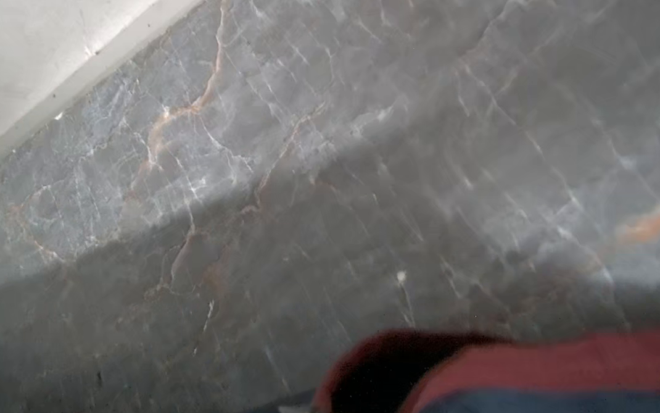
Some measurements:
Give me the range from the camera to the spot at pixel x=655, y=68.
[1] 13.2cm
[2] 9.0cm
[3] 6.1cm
[1] 13.2cm
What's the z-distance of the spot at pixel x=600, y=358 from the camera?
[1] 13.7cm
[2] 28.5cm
[1] 13.7cm
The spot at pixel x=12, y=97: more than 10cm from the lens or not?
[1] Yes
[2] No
[1] Yes
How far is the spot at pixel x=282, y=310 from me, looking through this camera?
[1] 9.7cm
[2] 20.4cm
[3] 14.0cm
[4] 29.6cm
[2] 20.4cm
